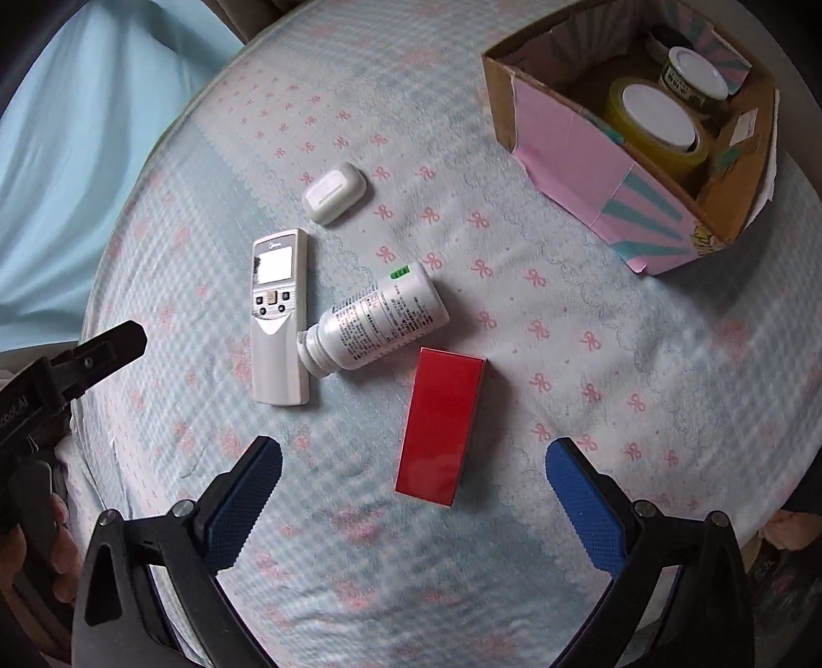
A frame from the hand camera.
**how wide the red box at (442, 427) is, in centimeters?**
4.1cm

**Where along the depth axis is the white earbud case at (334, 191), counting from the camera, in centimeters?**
24.0cm

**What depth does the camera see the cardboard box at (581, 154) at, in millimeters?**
143mm

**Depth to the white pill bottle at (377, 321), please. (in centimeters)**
20.3cm

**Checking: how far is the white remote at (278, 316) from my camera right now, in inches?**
10.0in

